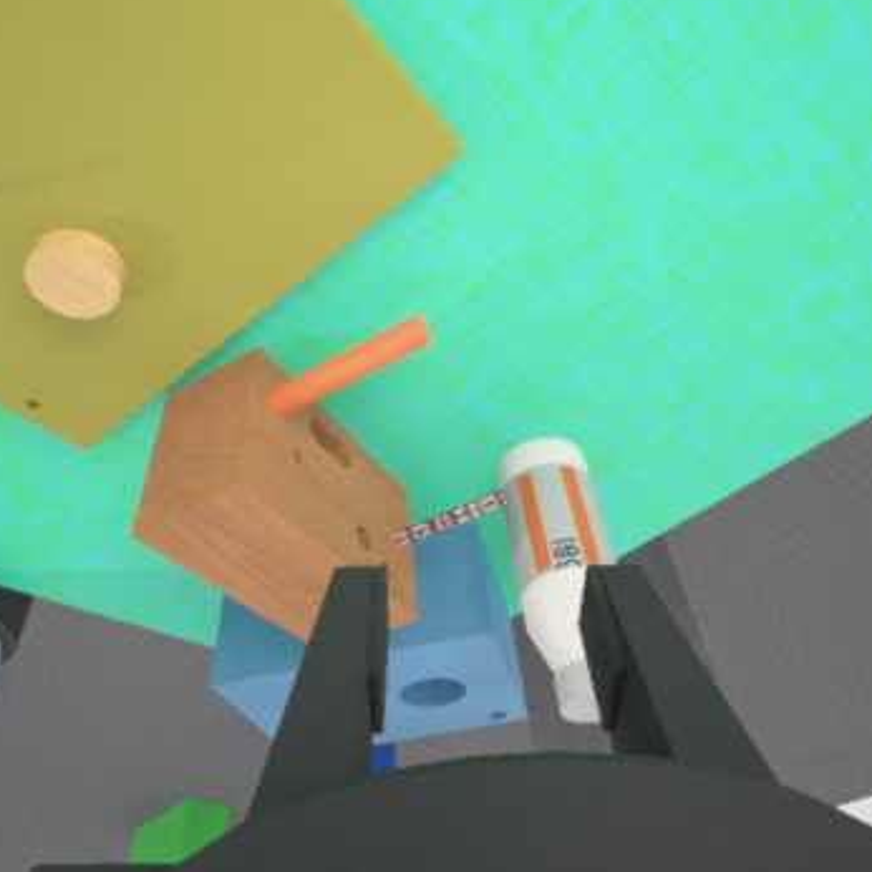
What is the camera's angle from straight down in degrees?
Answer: 48
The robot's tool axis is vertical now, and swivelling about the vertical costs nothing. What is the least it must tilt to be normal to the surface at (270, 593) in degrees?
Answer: 0
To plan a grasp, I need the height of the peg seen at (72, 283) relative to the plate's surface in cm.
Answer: 1.0
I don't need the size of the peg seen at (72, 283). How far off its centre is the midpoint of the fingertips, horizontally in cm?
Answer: 12.1
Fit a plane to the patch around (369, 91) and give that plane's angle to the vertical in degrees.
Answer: 90
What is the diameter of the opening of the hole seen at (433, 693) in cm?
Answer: 3.6
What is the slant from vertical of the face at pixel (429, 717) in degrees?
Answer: 88
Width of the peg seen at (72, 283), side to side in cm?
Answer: 2.9
